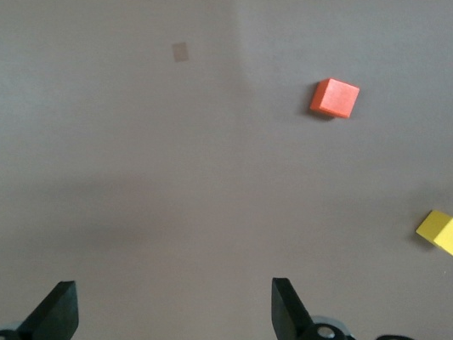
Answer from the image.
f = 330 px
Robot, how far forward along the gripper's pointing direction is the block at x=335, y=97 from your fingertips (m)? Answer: ~0.353 metres
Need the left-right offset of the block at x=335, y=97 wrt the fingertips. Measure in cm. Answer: 22.2 centimetres to the right
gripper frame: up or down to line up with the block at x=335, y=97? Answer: up
